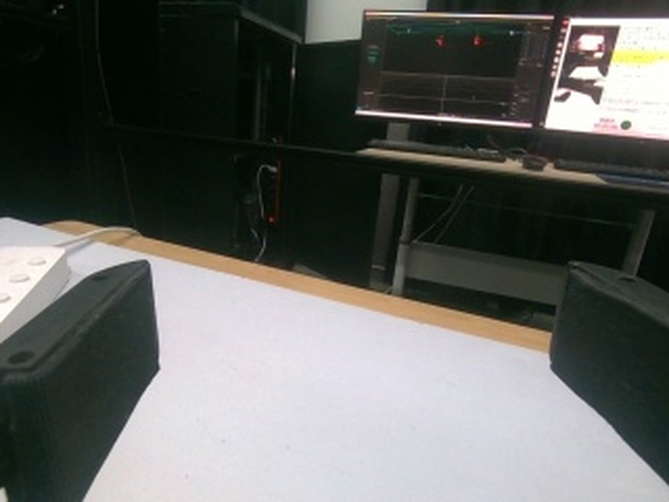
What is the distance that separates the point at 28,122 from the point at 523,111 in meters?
1.618

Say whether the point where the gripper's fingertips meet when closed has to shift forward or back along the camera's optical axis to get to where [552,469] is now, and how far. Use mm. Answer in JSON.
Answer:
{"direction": "forward", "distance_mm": 172}

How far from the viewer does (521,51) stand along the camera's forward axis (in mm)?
1570

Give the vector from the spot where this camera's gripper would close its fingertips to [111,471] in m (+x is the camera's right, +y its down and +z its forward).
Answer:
(-0.119, 0.109, 0.118)

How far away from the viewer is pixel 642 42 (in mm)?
1461

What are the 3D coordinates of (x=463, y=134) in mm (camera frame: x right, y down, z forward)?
(496, -452, 1803)

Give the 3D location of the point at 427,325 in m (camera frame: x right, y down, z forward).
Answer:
(0.092, 0.074, 0.463)

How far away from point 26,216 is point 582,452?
1.572m

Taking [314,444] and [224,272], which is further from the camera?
[224,272]

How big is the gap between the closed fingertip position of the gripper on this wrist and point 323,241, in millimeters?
2208

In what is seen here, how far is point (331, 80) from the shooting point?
213.0 centimetres

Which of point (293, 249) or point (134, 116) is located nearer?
point (134, 116)

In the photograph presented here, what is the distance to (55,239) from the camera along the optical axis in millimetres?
570

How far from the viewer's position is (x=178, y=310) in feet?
1.385

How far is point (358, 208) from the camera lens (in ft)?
7.196

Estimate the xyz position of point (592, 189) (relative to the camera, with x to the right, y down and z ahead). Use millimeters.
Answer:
(584, -140, 1070)

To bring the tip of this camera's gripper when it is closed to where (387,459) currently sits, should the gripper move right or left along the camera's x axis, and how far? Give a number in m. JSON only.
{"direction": "right", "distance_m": 0.031}

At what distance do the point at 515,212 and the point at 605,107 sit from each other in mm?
633

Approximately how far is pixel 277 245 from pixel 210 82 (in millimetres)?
937

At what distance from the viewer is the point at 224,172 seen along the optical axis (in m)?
1.715

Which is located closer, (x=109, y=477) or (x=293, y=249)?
(x=109, y=477)

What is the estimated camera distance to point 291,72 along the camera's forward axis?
222.7 centimetres

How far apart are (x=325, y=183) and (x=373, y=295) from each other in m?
1.746

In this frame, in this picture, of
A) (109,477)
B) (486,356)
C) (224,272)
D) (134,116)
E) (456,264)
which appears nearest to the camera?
(109,477)

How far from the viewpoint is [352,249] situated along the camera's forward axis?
7.393ft

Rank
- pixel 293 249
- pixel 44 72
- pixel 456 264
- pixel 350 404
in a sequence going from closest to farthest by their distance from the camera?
pixel 350 404
pixel 44 72
pixel 456 264
pixel 293 249

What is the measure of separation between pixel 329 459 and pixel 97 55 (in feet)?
5.203
